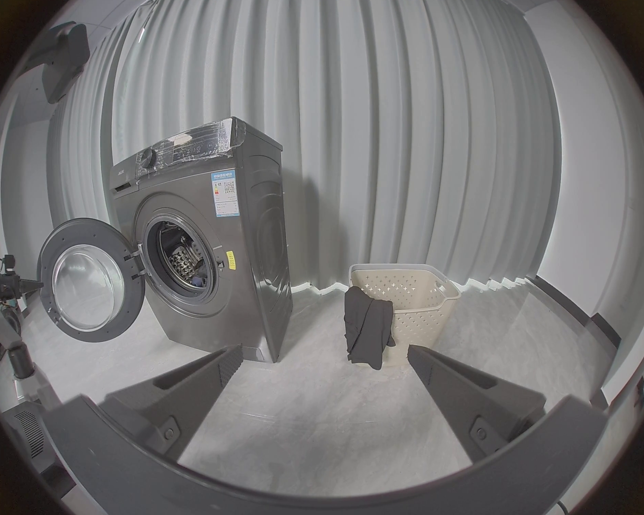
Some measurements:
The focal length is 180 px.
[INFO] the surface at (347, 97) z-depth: 0.729 m
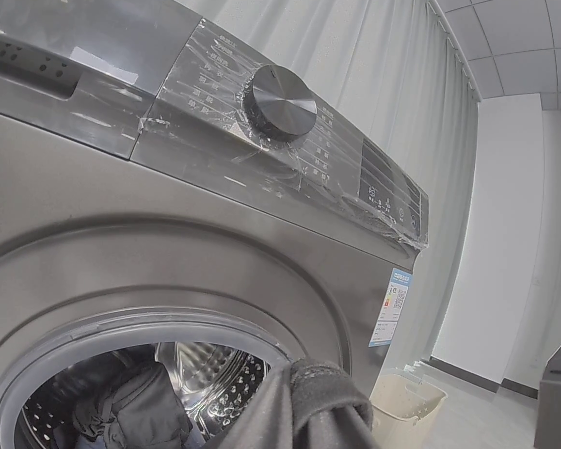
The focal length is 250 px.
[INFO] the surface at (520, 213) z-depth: 1.693 m
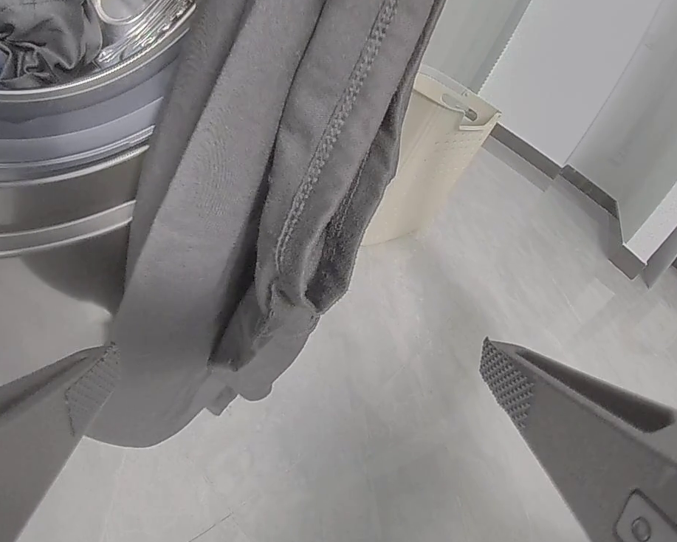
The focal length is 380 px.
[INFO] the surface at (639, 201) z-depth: 1.676 m
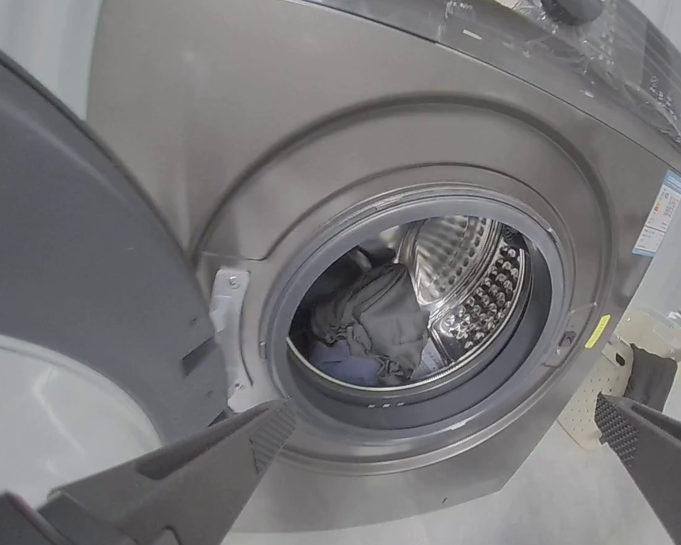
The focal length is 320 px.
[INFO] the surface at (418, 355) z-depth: 0.456 m
